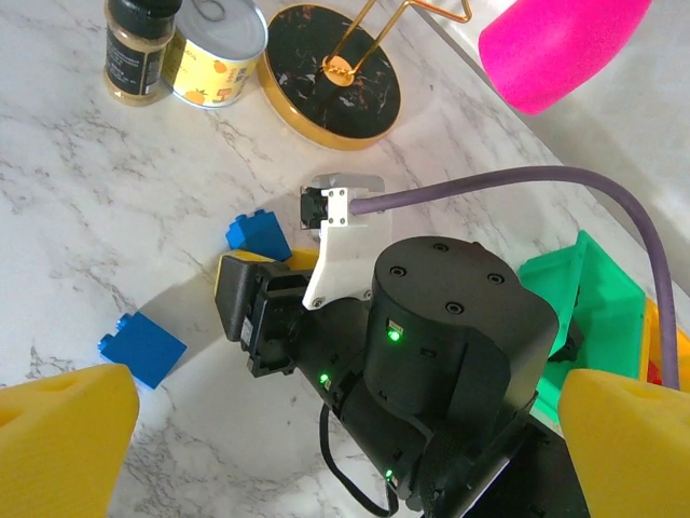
<question>what depth is the point at (66, 307) at
(in centimeters)</question>
<answer>About 26.8 cm</answer>
<question>Figure out whether the point at (634, 15) or the point at (234, 144) is nearer the camera.</question>
<answer>The point at (634, 15)</answer>
<question>Which one is deeper in the image, the point at (123, 481) or the point at (122, 210)?</question>
<answer>The point at (122, 210)</answer>
<question>Estimate the distance from the camera to the point at (364, 243). (in centimeters)</question>
<answer>About 24.4 cm</answer>
<question>At what distance from the camera does the point at (30, 73) appear, in centimeters?</question>
<answer>About 29.6 cm</answer>
<question>How distant is the point at (122, 210) from the point at (634, 15), in centimeters?</question>
<answer>About 37.6 cm</answer>
<question>What's the as-the-crow-flies distance from the point at (30, 73) to the point at (66, 307), in centimeters?</question>
<answer>About 17.0 cm</answer>
